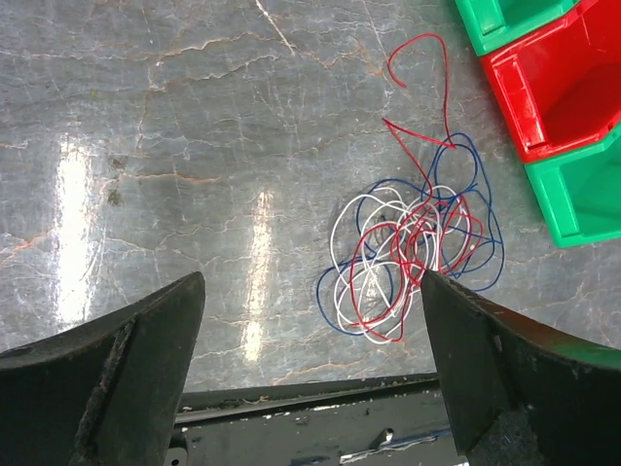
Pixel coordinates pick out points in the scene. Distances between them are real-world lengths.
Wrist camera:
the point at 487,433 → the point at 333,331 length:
11 inches
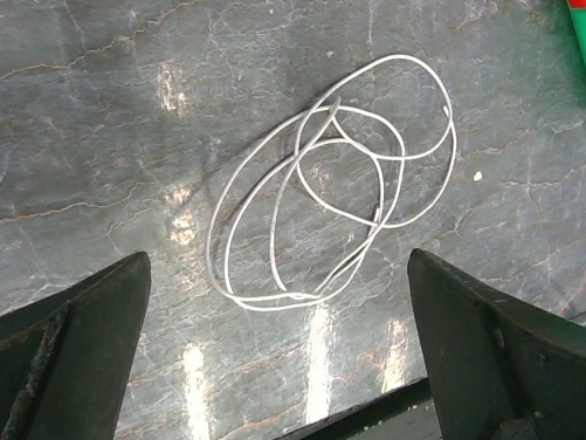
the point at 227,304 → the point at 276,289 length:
1 inch
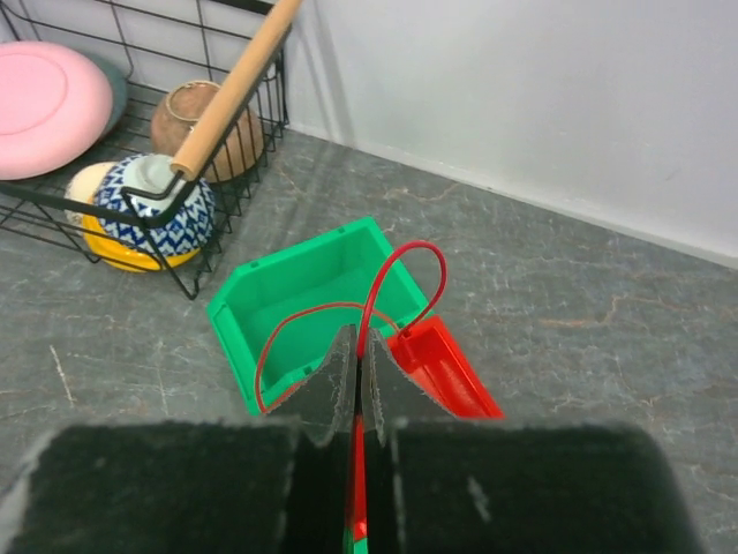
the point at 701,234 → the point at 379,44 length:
18 inches
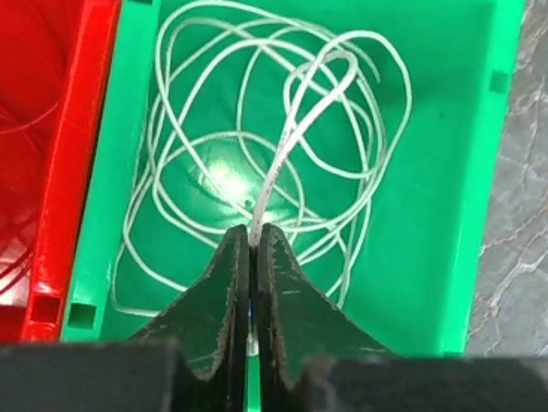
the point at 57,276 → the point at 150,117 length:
3 inches
